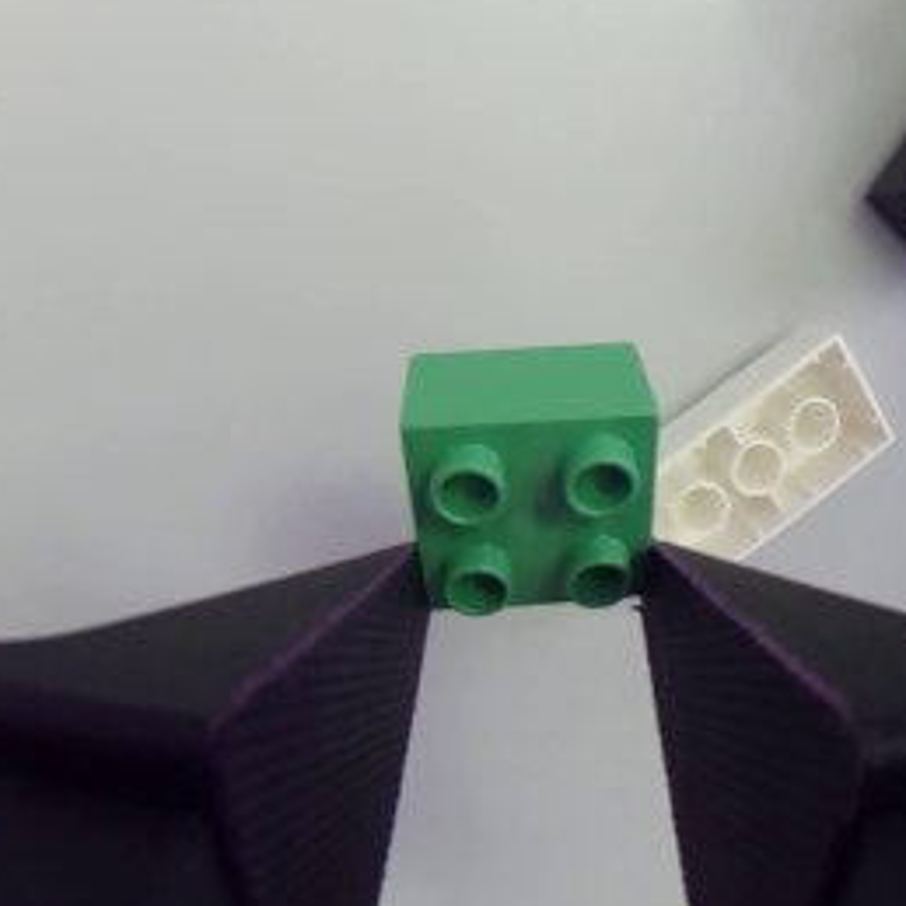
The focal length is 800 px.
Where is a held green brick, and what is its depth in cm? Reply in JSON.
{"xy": [529, 463], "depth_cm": 10.1}
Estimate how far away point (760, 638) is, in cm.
6.4
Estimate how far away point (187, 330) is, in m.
0.177
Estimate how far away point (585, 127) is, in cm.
17.9
